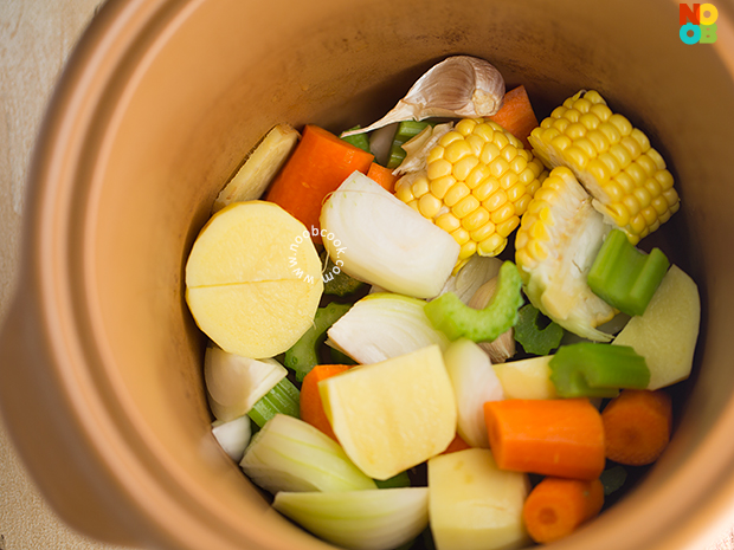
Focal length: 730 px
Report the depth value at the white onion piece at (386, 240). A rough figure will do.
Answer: 10 inches
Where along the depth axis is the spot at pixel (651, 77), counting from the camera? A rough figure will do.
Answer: 9 inches
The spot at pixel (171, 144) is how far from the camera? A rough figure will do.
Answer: 9 inches
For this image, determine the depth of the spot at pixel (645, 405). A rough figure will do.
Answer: 9 inches
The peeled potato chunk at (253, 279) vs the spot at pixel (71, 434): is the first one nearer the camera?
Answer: nope
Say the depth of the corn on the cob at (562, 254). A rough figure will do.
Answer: 10 inches
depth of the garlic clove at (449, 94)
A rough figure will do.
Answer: 10 inches
